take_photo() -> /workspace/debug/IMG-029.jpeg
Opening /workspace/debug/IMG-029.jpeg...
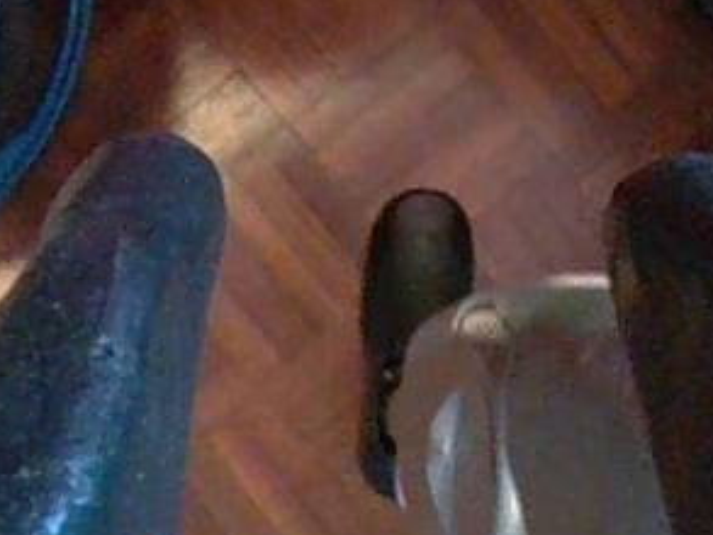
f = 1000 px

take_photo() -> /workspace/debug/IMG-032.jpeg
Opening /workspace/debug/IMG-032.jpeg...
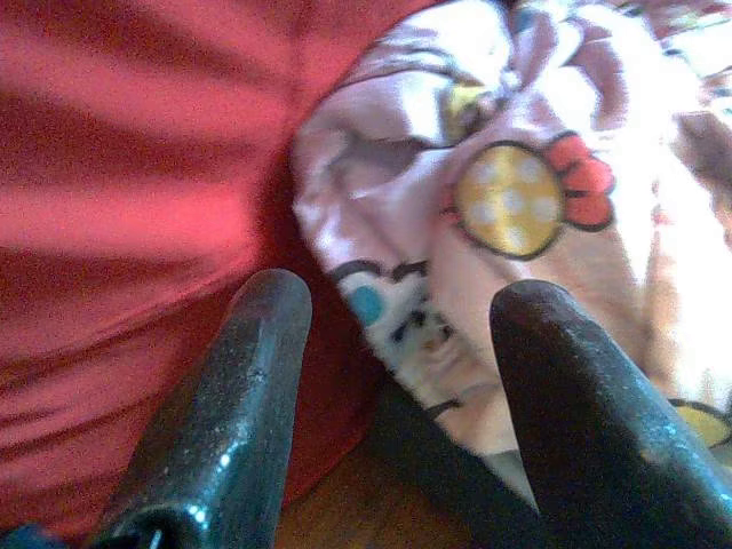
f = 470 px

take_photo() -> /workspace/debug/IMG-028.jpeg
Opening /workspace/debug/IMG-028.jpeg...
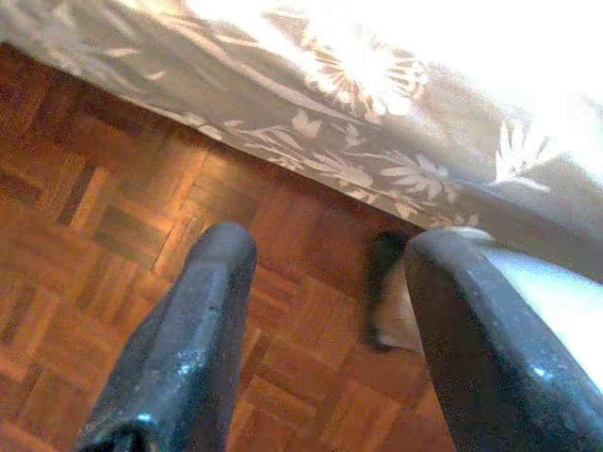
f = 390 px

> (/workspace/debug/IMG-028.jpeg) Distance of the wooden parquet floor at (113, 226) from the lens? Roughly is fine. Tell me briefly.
Approximately 73cm.
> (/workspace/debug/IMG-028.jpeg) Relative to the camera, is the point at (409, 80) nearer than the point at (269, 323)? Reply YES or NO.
YES
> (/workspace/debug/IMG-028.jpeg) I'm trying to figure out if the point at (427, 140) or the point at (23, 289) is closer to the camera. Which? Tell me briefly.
The nearer one is the point at (427, 140).
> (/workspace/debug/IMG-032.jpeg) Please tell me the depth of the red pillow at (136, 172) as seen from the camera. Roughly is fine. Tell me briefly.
Its depth is about 18cm.
